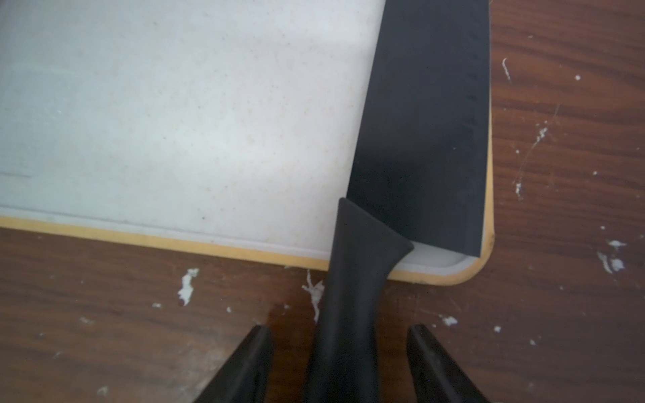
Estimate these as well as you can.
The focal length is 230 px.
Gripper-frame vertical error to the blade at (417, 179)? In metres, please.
0.047 m up
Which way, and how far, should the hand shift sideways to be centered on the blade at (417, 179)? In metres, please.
0.042 m right
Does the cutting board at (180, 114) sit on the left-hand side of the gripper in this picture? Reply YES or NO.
YES
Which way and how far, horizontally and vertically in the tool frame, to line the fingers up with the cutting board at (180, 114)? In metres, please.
0.078 m left, then 0.074 m up
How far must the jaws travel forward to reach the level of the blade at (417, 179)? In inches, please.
about 1.7 in
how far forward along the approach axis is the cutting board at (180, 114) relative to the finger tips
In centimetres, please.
about 5.9 cm
